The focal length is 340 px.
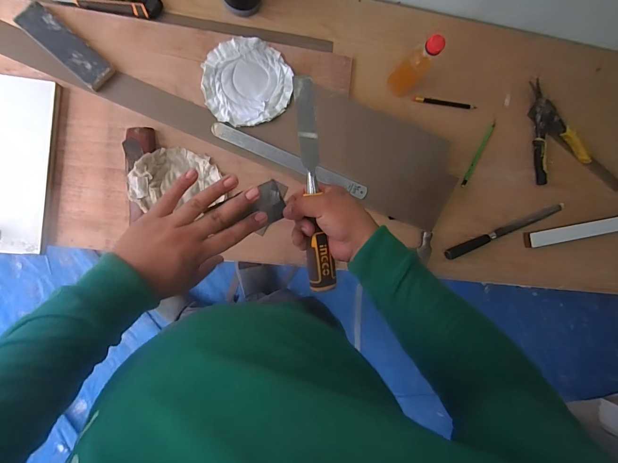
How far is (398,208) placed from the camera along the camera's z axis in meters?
0.732

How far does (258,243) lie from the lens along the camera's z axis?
2.313 feet

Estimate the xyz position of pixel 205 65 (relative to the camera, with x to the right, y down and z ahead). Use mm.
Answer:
(-203, -324, 664)

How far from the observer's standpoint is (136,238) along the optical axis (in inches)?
13.86

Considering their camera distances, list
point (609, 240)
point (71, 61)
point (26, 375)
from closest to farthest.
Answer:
1. point (26, 375)
2. point (71, 61)
3. point (609, 240)

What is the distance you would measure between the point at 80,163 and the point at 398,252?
0.616 meters

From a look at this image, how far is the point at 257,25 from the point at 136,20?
9.28 inches

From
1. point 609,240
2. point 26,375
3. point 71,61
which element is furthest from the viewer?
point 609,240

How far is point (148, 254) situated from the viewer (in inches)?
13.71

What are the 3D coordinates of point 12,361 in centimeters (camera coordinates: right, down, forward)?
(-24.1, 10.6, 27.6)

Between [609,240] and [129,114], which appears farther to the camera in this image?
[609,240]

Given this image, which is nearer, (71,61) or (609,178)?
(71,61)

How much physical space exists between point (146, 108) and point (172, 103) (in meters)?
0.050

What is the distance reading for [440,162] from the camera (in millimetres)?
693

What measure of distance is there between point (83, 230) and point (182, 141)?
25.4 cm

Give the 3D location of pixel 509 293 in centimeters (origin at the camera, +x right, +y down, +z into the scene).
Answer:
(82.4, 25.5, 139.2)

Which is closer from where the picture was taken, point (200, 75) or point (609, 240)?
point (200, 75)

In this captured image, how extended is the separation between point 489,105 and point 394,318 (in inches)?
26.43

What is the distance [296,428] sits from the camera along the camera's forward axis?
0.678 feet

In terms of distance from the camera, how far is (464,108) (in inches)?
30.71

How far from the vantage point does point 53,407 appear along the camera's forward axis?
0.989 ft

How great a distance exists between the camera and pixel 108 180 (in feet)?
2.161
